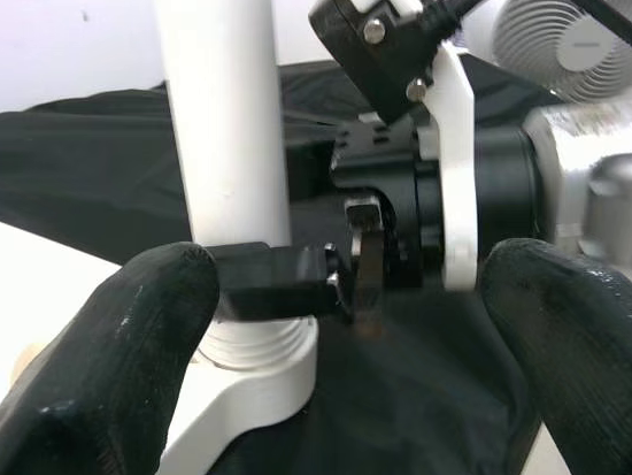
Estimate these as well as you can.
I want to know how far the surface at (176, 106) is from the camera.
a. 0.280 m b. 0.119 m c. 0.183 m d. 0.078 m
c
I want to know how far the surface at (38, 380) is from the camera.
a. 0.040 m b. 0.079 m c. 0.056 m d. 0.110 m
c
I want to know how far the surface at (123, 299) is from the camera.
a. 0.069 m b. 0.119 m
a
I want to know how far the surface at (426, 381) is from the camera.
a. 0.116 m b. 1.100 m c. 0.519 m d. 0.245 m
d
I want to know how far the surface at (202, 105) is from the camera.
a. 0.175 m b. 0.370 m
a
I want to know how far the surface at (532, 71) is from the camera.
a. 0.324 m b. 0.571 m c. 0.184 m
b
